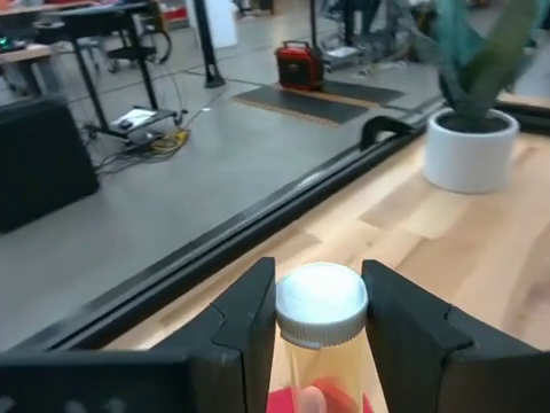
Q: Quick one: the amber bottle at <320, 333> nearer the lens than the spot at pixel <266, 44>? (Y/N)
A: Y.
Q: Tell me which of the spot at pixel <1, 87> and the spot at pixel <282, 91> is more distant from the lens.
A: The spot at pixel <282, 91>.
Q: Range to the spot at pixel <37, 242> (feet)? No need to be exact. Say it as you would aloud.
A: Six feet.
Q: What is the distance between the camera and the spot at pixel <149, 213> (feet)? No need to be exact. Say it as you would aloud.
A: Seven feet.
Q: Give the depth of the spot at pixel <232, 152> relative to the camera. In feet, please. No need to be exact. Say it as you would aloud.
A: Nine feet.
